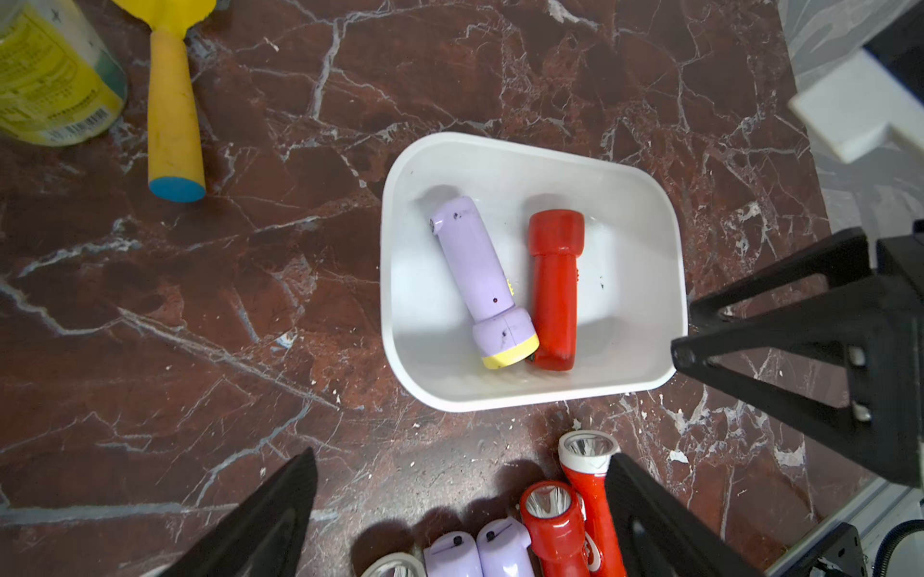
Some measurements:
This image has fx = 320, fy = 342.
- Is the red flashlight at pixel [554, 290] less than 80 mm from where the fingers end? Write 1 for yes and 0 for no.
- 0
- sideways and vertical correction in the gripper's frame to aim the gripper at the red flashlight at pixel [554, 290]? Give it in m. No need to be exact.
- Right by 0.08 m; down by 0.03 m
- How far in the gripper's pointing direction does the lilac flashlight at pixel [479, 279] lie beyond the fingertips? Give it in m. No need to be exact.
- 0.15 m
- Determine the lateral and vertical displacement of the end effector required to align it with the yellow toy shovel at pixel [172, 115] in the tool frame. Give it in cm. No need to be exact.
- Left by 17 cm; up by 9 cm
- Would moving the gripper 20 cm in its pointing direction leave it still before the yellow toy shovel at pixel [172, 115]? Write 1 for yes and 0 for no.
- 0
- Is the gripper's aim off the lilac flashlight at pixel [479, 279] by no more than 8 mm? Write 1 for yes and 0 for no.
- 0
